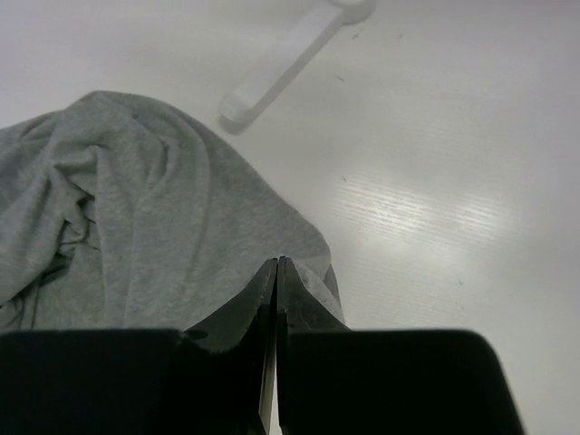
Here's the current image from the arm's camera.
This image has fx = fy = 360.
### Farther one, the point at (x=17, y=115) or the point at (x=87, y=221)? Answer in a sentence.
Seen from the camera, of the point at (x=17, y=115) and the point at (x=87, y=221) the further one is the point at (x=17, y=115).

### Guess how far the point at (x=53, y=120) is from the lens. Answer in a sentence.
The point at (x=53, y=120) sits 0.368 m from the camera.

### In this picture, how far from the camera is the point at (x=256, y=184)? Answer in a sentence.
The z-distance from the camera to the point at (x=256, y=184) is 0.331 m.

### Are the camera and the point at (x=406, y=252) more than 0.71 m apart? Return a boolean.
False

### Tell me the distance from the camera to the point at (x=139, y=191). Answer in a sentence.
Relative to the camera, the point at (x=139, y=191) sits at a depth of 0.320 m.

### Estimate the distance between the camera and the point at (x=377, y=294). Answer in a sentence.
The camera is separated from the point at (x=377, y=294) by 0.322 m.

